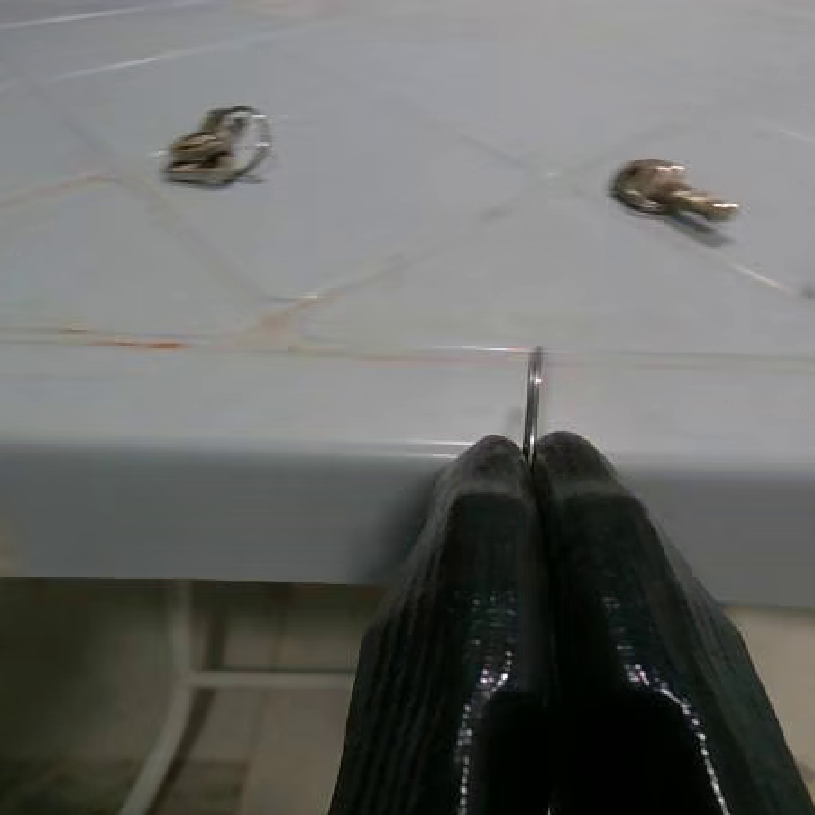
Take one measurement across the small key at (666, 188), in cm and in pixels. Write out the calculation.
Real size ≈ 3.1 cm
Opposite edges: (613, 179), (719, 198)
Size in the image = sqrt((719 - 613)^2 + (198 - 179)^2) = 108 px
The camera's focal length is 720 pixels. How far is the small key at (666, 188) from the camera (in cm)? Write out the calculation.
Depth = focal length * real size / size in the image = 720 * 3.1 / 108 = 20.7 cm
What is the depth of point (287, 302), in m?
0.158
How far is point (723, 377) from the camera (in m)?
0.144
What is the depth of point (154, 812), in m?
0.767
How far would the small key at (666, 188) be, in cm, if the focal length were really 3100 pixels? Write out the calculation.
Depth = focal length * real size / size in the image = 3100 * 3.1 / 108 = 89.0 cm
